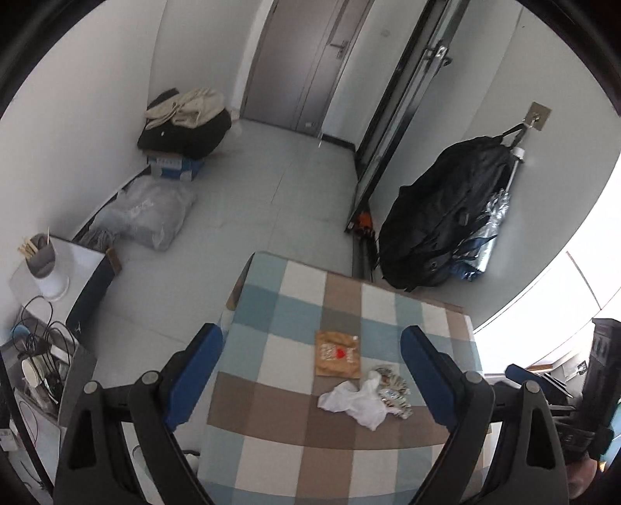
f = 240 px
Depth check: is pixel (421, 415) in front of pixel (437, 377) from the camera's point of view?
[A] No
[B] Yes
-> A
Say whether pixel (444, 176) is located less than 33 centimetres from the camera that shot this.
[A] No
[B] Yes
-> A
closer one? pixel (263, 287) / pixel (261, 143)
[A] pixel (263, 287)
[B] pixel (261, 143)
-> A
